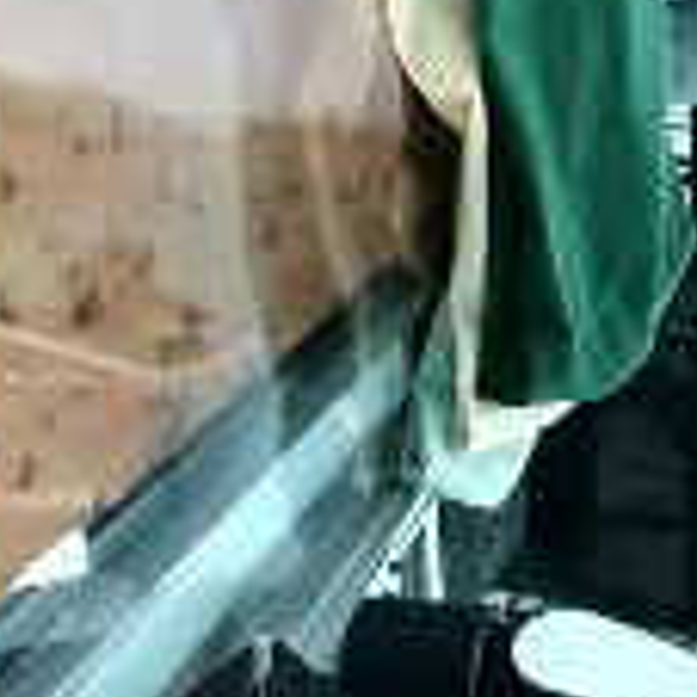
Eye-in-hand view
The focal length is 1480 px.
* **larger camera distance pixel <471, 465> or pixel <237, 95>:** Pixel <471, 465>
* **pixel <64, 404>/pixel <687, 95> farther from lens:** Pixel <687, 95>
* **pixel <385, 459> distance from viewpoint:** 88.3 cm
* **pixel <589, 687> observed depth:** 70.7 cm
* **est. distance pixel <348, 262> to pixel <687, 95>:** 139.5 cm
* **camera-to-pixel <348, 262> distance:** 79.5 cm
